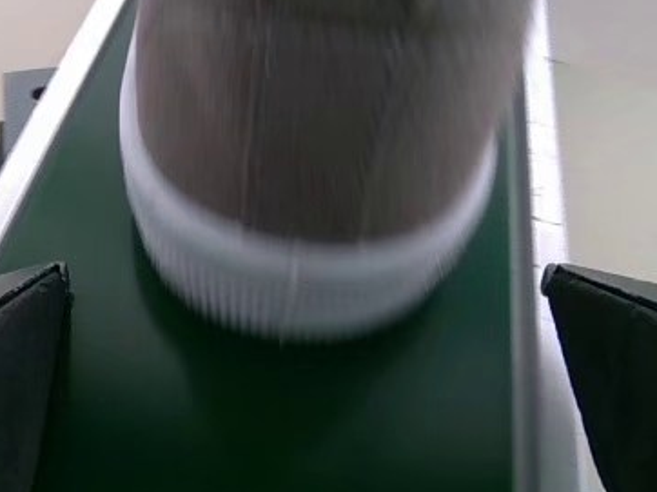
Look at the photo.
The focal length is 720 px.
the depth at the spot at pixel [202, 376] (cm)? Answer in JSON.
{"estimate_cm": 9.5}

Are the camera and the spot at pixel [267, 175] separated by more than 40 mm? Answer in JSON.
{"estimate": true}

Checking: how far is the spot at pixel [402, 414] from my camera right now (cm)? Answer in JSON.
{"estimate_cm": 9.4}

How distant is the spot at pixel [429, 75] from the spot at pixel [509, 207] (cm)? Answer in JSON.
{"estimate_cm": 5.5}

